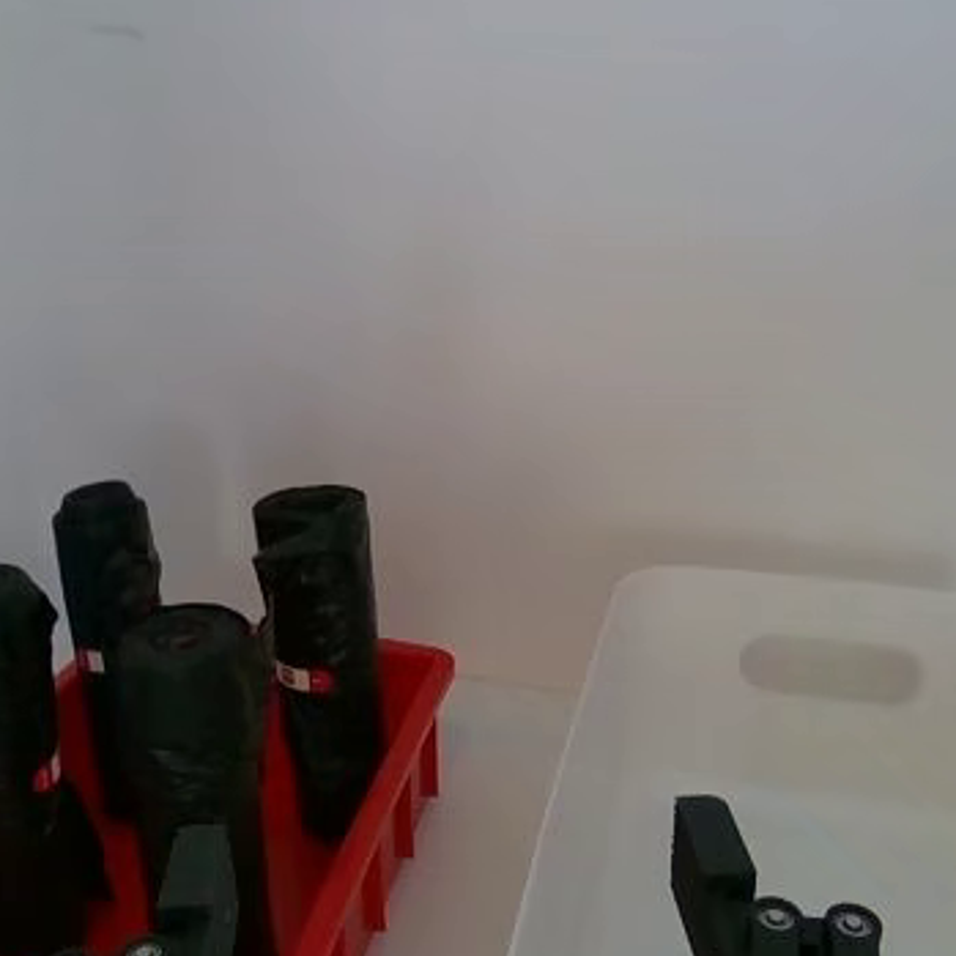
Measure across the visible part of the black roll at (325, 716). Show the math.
True size ≈ 15.8 cm
Endpoints: (308, 489), (335, 839)
Size in pixels = √((335 − 308)² + (839 − 489)²) = 351 px
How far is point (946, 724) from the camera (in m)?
0.476
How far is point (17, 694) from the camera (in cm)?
37.2
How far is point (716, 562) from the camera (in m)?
0.564
